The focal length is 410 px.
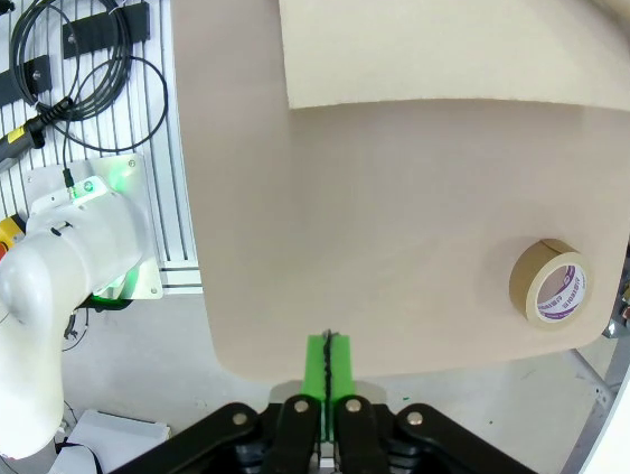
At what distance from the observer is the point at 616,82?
0.281 metres

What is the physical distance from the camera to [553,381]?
1.662 meters

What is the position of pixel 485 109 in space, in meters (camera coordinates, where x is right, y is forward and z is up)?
(0.191, 0.407, 0.144)

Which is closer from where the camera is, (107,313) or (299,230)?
(299,230)

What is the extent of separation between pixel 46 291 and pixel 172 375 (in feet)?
4.566

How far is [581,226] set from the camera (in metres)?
0.451

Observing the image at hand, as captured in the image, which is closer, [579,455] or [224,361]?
[224,361]

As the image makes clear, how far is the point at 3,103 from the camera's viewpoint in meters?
0.503

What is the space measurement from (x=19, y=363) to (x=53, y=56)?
487 millimetres

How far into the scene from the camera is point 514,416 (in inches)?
67.60

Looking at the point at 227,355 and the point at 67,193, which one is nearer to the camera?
the point at 227,355

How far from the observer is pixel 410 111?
1.342 ft

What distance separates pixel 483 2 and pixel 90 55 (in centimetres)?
53.8

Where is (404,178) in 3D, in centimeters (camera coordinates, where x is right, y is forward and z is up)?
(9.9, 43.2, 6.4)

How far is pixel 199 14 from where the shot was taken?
37.1 centimetres

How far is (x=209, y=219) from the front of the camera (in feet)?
1.451

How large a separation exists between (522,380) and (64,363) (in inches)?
85.97

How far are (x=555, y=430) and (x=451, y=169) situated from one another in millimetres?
2158

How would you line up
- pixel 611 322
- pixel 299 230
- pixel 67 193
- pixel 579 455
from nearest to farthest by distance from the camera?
1. pixel 299 230
2. pixel 67 193
3. pixel 611 322
4. pixel 579 455

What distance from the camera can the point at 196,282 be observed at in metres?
0.616

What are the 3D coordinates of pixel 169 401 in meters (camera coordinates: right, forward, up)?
(-0.661, 1.634, -0.747)

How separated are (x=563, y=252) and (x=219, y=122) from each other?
422mm

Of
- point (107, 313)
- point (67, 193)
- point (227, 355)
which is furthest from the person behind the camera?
point (107, 313)
